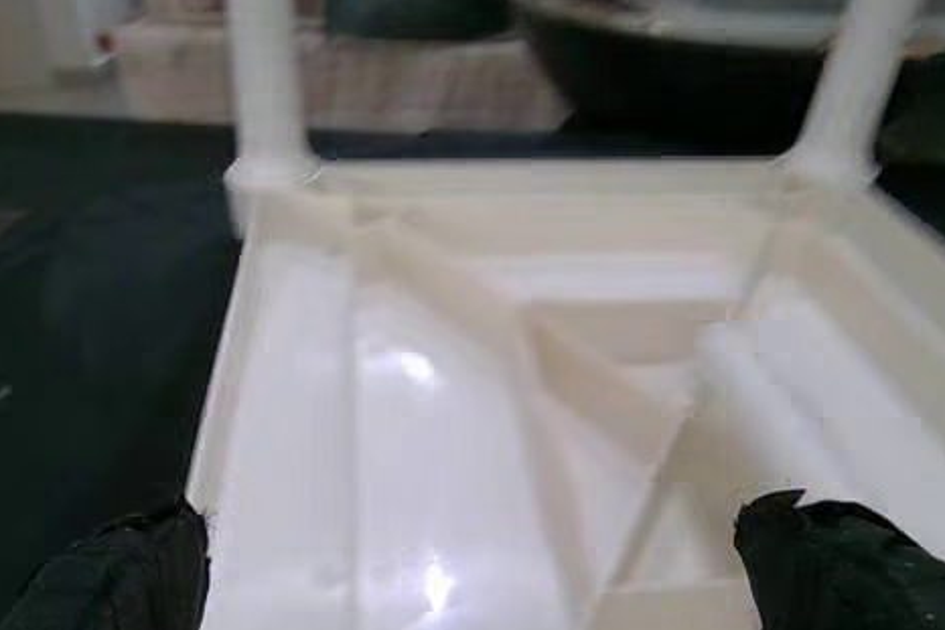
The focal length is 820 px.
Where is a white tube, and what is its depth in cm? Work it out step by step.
Position in the image: (836, 144)
Endpoints: (829, 58), (895, 77)
Apparent size = sqrt((895 - 829)^2 + (77 - 58)^2) = 69 px
Physical size: about 3.2 cm
Depth = focal length * physical size / apparent size = 820 * 3.2 / 69 = 38.0 cm
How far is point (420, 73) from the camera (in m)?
0.93
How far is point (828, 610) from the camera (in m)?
0.08
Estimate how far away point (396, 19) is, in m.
0.91
